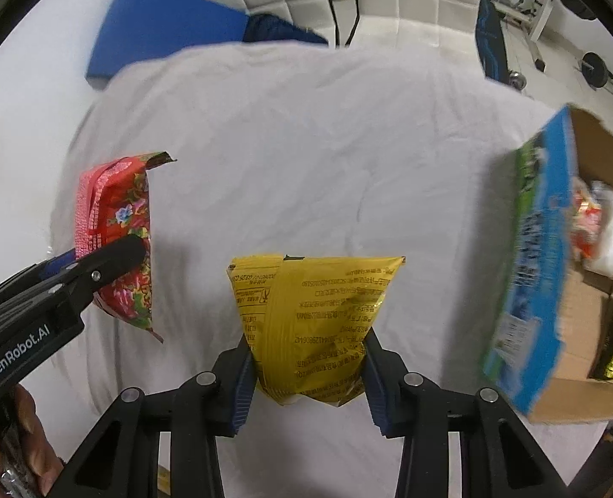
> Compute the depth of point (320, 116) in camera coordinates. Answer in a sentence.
The depth is 26.6cm.
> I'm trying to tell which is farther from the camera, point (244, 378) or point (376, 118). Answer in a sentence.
Point (376, 118) is further away.
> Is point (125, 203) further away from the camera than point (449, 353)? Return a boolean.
False
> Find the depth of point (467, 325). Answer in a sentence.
Its depth is about 21.3cm.
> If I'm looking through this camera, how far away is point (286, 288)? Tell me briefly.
10.0cm, roughly.
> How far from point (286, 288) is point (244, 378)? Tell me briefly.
Best guess: 3.7cm.
